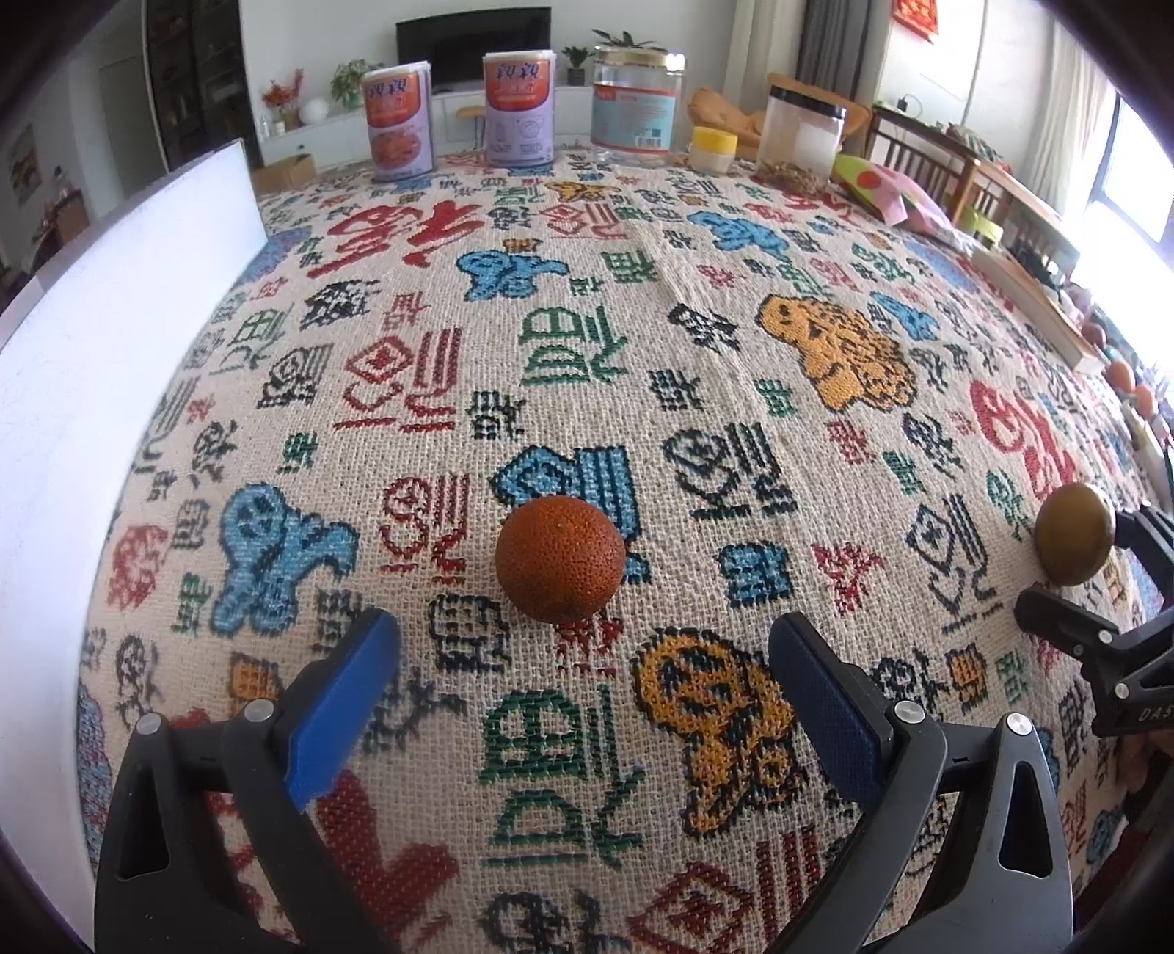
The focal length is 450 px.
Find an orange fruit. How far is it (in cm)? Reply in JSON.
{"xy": [560, 558], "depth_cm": 10.0}
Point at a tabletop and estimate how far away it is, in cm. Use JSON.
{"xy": [661, 331], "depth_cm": 19.0}
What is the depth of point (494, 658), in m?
0.11
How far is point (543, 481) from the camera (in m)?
0.14
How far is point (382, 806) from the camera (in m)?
0.08
